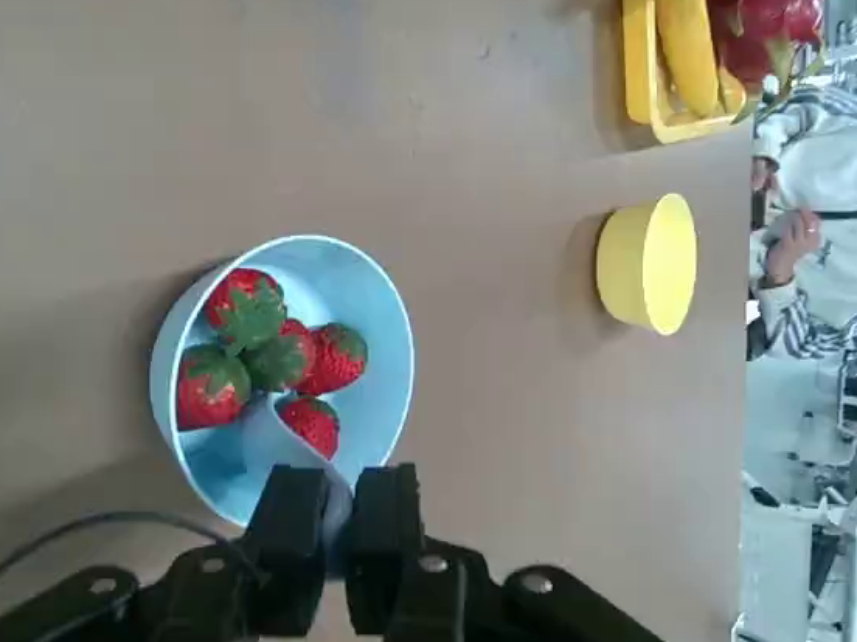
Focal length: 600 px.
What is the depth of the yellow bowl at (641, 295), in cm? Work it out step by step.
Real size ≈ 9.8 cm
Opposite edges: (646, 203), (646, 326)
Size in pixels = 326 - 203 = 123 px
Depth = focal length × real size / size in pixels = 600 × 9.8 / 123 = 47.8 cm
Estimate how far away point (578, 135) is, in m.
0.472
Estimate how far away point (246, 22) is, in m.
0.263
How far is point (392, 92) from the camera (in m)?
0.328
